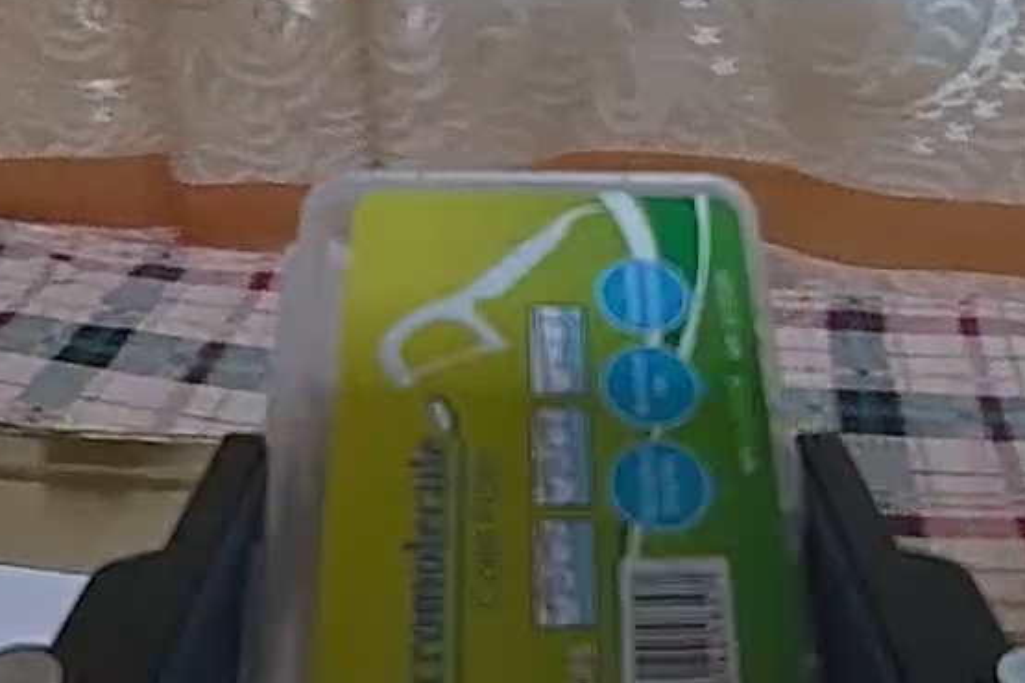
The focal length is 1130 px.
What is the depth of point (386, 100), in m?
0.393
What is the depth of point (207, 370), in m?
0.348
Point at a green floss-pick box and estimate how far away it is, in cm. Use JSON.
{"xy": [525, 665], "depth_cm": 9.1}
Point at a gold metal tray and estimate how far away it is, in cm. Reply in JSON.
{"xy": [54, 490], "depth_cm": 23.7}
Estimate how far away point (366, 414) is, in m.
0.106
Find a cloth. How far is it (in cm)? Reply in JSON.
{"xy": [998, 423], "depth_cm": 33.0}
